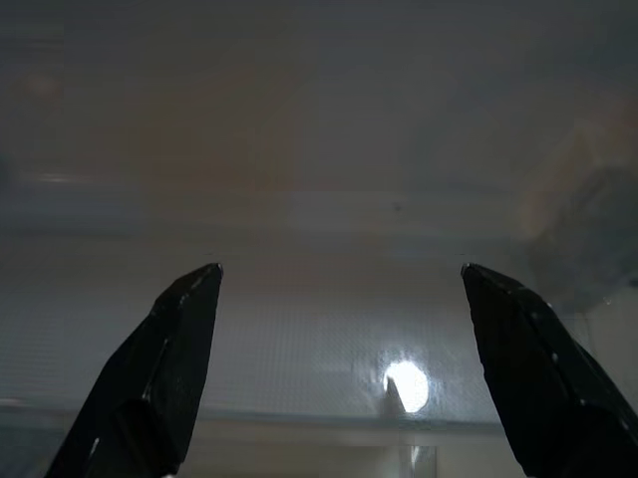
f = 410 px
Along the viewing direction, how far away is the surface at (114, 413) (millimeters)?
64 mm
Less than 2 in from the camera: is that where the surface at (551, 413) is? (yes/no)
no
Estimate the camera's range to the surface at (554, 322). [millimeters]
78 mm
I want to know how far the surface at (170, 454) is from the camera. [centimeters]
7.4 cm
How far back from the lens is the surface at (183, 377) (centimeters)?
8.0 cm
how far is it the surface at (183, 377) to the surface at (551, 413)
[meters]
0.068 m
